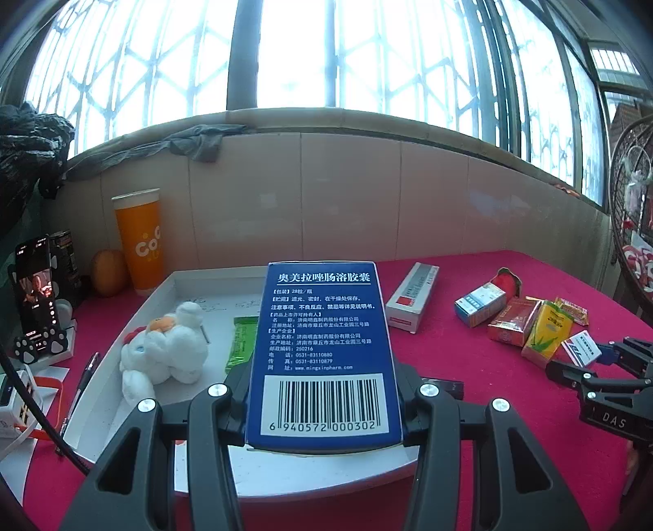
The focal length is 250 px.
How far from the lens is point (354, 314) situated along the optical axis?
0.09 meters

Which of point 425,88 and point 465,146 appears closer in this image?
point 465,146

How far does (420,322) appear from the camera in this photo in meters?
0.30

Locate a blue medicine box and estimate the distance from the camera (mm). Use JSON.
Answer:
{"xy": [323, 347], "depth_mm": 85}

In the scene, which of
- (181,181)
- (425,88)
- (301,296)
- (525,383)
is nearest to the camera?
(301,296)

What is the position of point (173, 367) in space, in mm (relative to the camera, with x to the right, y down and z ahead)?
(-129, 77, 178)

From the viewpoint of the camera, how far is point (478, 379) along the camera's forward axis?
0.660 feet

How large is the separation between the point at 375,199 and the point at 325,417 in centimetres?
44.4

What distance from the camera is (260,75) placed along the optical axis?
1.581ft

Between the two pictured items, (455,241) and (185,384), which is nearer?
(185,384)

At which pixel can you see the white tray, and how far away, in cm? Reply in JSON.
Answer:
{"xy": [135, 322], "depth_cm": 21.7}

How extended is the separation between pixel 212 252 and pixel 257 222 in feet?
0.32

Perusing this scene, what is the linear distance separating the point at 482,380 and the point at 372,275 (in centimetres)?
19.5

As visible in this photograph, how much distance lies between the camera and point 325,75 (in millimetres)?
473

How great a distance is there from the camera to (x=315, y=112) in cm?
39.3

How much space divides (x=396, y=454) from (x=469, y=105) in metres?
1.02

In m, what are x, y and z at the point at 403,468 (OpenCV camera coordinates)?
(0.044, 0.105, 0.105)

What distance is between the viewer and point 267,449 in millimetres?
63

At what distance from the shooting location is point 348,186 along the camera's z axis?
0.44 meters
